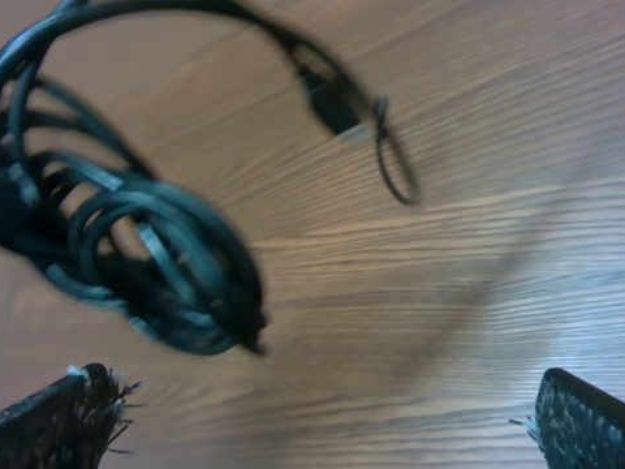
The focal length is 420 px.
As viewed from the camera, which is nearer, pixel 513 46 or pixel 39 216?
pixel 39 216

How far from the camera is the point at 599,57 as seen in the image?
330 mm

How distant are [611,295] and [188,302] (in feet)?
0.935

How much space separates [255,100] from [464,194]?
34.6cm

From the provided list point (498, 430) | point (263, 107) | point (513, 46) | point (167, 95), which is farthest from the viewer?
point (167, 95)

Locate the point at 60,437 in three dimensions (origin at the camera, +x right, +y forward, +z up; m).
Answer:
(-0.045, 0.077, -0.036)

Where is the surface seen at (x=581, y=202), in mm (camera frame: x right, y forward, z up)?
(204, 308, 24)

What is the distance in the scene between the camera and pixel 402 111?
43.5cm

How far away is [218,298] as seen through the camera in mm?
131

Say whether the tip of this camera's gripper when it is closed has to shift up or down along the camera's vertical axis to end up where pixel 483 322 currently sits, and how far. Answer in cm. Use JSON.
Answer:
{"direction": "down", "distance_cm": 3.5}

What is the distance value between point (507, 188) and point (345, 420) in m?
0.245

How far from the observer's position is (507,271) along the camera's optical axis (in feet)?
1.070

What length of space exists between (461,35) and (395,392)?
13.77 inches

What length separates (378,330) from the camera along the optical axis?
379 mm

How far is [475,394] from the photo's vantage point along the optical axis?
31.4 cm

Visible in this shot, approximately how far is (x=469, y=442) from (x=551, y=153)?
235 mm

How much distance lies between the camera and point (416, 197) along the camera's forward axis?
15.57 inches

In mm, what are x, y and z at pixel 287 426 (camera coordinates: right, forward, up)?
(-24, 407, -185)

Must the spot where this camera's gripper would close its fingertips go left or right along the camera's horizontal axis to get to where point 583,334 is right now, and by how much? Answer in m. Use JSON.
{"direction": "right", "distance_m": 0.185}

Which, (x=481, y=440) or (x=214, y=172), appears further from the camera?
(x=214, y=172)

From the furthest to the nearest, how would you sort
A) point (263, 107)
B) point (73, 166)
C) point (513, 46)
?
point (263, 107) > point (513, 46) > point (73, 166)

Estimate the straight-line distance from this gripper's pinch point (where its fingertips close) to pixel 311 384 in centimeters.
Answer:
32.9

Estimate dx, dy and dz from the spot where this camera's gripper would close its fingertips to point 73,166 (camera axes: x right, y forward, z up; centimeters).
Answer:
(-8.0, 4.2, 5.6)

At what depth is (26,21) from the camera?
70.5cm

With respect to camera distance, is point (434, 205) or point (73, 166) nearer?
point (73, 166)

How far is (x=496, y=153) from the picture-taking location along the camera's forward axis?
0.359 metres

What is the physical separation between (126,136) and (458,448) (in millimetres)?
759
